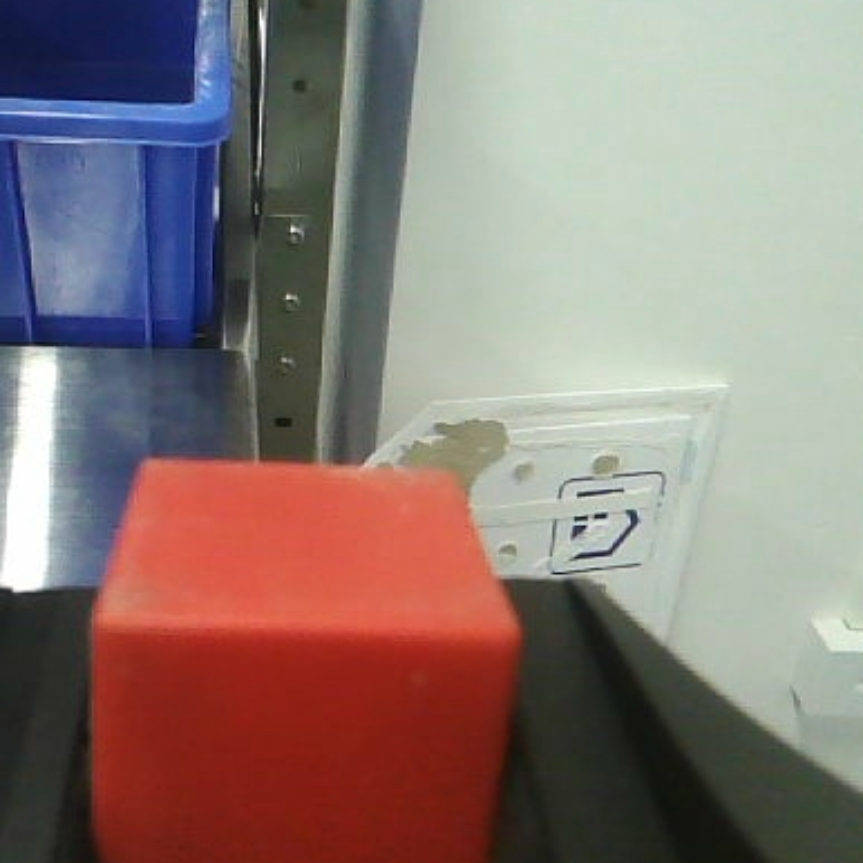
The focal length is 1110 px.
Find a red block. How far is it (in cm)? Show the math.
Pixel: (309, 631)
Opposite edges: (92, 697), (510, 697)
Size in the image = 510 - 92 = 418 px
True size ≈ 3.3 cm
Depth = focal length × true size / size in the image = 1110 × 3.3 / 418 = 8.8 cm
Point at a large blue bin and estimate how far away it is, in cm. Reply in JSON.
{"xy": [14, 193], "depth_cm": 56.3}
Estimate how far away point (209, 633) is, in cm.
8.6
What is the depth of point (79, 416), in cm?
54.8
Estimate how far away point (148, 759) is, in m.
0.089
